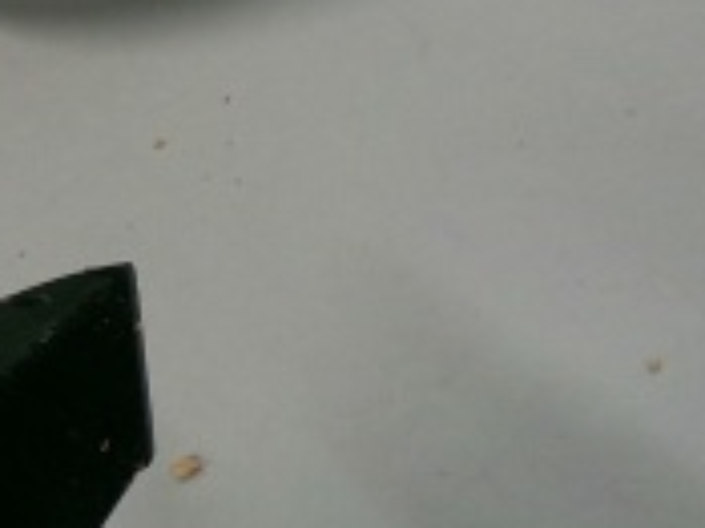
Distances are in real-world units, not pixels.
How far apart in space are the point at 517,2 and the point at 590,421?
0.087 m

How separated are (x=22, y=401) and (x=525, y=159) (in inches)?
3.69

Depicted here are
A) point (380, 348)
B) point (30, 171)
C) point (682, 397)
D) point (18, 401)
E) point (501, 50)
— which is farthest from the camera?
point (30, 171)

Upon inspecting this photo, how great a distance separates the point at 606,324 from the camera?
0.124m

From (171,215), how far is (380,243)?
0.042m

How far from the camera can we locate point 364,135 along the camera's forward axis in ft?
0.523

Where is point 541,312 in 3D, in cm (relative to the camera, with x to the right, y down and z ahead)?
(2.8, 0.7, 12.9)

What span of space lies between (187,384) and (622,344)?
68mm

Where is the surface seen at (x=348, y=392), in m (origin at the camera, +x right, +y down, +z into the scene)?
(0.000, 0.019, 0.133)

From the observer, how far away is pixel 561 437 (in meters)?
0.118

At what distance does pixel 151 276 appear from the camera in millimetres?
159

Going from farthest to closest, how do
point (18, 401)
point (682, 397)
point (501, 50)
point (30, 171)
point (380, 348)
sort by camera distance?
1. point (30, 171)
2. point (501, 50)
3. point (380, 348)
4. point (682, 397)
5. point (18, 401)

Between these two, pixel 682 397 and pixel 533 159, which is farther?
pixel 533 159

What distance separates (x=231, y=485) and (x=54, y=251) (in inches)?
2.47

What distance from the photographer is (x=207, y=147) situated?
172mm

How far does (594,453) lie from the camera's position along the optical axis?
11.5 centimetres

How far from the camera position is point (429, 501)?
0.393 feet

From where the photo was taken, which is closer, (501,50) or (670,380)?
(670,380)

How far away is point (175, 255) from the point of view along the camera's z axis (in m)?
0.159

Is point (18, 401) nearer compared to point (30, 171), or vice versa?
point (18, 401)

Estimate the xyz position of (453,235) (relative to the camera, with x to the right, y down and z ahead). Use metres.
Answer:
(0.017, -0.005, 0.141)

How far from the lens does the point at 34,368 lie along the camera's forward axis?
7.5 cm

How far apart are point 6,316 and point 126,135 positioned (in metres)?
0.105
